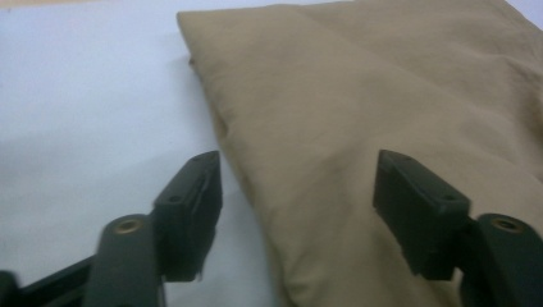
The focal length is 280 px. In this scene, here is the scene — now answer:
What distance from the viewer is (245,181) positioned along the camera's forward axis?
0.116 m

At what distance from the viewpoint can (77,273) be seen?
5.8 cm

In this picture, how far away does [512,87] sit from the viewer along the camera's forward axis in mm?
166

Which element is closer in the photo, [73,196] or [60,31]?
[73,196]

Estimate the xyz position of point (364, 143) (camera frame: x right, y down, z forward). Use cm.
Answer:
(3.4, -0.4, 10.2)

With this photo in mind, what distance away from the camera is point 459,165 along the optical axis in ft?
0.330

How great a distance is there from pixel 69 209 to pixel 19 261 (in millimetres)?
23

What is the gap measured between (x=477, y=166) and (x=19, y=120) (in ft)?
0.643

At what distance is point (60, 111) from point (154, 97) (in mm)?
43

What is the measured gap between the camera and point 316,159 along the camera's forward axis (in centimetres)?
9.4

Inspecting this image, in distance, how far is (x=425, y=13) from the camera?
18.4 cm

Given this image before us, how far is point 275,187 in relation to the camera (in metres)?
0.089

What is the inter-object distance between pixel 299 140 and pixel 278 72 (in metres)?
0.048

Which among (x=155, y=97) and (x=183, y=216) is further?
(x=155, y=97)

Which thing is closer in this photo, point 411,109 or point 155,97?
point 411,109

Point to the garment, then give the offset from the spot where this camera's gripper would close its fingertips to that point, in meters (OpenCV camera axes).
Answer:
(359, 127), offset (0.024, -0.017, -0.008)

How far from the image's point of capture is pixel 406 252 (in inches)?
3.01

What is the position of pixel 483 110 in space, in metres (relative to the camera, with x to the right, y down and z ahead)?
(0.114, -0.023, 0.149)
